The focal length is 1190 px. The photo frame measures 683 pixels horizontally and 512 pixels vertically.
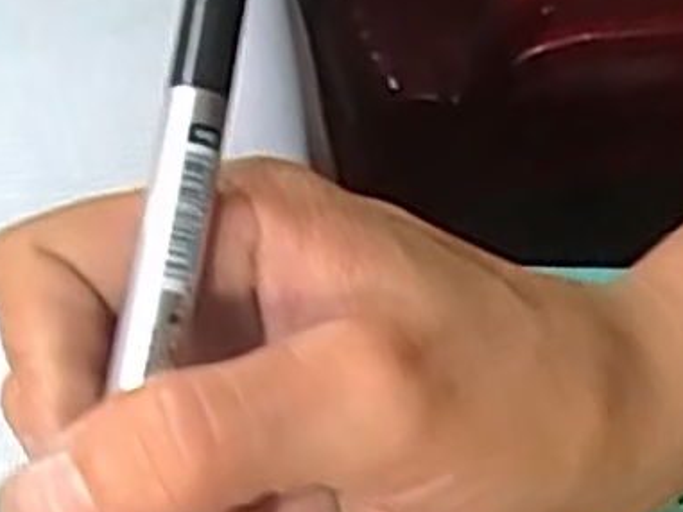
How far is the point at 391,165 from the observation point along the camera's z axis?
2.860 feet

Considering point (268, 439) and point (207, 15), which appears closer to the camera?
point (268, 439)

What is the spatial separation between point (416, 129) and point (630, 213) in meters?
0.216

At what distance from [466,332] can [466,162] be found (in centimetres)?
73.3

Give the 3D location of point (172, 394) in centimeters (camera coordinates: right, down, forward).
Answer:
(-2.2, 1.8, 15.6)

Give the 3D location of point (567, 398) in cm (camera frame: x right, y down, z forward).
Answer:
(3.3, 2.1, 18.1)

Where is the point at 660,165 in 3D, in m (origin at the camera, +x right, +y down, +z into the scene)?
(0.240, -0.068, 0.962)

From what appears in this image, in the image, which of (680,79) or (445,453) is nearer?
(445,453)

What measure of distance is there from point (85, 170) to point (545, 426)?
0.540 feet

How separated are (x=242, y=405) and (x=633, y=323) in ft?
0.250

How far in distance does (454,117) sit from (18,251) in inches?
27.79

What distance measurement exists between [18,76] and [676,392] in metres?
0.206

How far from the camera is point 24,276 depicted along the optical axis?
0.576 ft

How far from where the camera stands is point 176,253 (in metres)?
0.173

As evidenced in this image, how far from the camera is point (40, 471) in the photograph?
0.521 ft

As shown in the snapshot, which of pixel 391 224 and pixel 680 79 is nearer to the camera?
pixel 391 224

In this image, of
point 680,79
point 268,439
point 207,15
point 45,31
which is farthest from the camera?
point 680,79

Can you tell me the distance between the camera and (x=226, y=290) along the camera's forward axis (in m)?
0.184

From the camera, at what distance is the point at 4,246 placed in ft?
0.587

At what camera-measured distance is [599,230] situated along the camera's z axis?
0.979 m

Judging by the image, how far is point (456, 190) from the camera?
0.915 m

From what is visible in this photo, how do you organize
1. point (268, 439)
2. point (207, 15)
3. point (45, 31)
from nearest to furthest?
point (268, 439) < point (207, 15) < point (45, 31)

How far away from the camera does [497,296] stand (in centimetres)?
18.4
